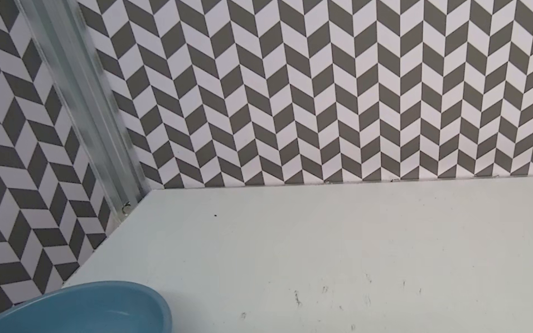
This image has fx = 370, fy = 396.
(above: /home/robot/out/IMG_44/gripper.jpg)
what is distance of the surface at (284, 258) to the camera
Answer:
Around 36.0 cm.
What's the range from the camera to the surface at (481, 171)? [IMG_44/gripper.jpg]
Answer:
Around 42.6 cm.
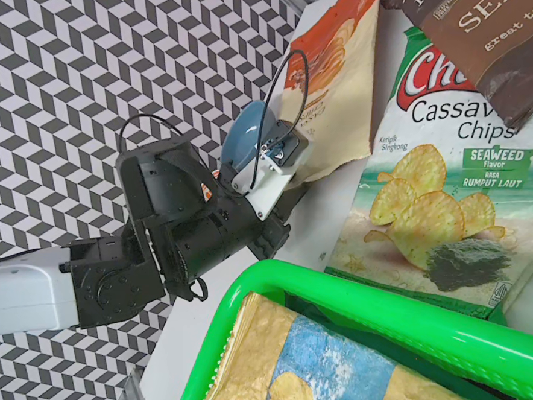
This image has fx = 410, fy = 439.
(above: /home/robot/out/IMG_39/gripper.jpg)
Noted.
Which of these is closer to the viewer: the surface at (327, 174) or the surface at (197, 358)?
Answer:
The surface at (197, 358).
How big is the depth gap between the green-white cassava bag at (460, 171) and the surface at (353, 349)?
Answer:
Around 9.3 cm.
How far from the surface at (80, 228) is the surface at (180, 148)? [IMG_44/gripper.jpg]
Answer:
Around 12.8 cm.
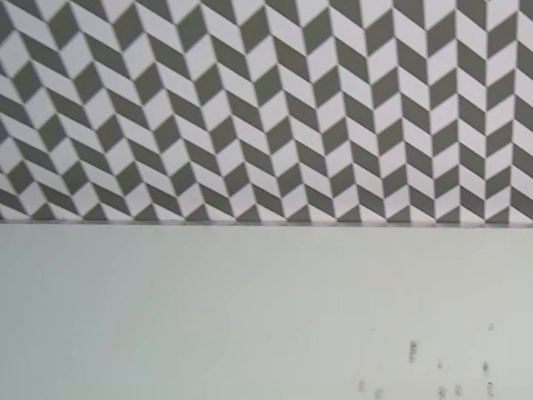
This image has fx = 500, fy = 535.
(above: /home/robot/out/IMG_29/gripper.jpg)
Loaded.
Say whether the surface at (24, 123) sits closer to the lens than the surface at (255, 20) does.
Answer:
No.
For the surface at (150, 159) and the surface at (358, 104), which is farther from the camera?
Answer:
The surface at (150, 159).
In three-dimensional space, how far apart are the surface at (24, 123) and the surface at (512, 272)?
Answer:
Around 42.9 cm.
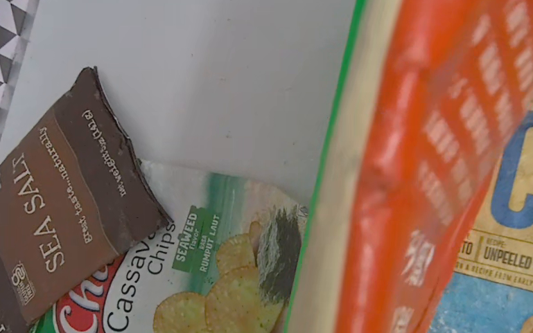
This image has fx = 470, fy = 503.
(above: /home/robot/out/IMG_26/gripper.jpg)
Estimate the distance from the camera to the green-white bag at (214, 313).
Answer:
Around 36.7 cm.
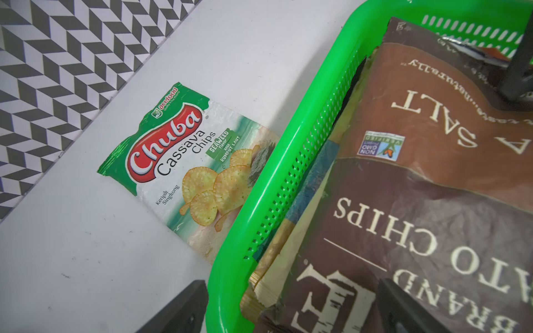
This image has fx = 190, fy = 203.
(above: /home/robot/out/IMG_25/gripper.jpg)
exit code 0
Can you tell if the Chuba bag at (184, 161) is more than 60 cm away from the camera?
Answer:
No.
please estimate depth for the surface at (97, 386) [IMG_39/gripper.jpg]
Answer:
Around 68.3 cm.
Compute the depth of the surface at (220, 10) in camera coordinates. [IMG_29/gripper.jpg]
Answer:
Around 45.1 cm.
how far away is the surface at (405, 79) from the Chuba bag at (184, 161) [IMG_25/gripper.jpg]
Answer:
Around 29.3 cm.
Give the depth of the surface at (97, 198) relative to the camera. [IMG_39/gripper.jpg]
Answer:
Around 65.2 cm.
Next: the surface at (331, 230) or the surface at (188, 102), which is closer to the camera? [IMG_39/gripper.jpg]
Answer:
The surface at (331, 230).
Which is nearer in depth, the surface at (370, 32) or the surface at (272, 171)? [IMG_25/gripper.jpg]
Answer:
The surface at (272, 171).
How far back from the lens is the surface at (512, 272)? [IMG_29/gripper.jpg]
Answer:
Around 37.2 cm.
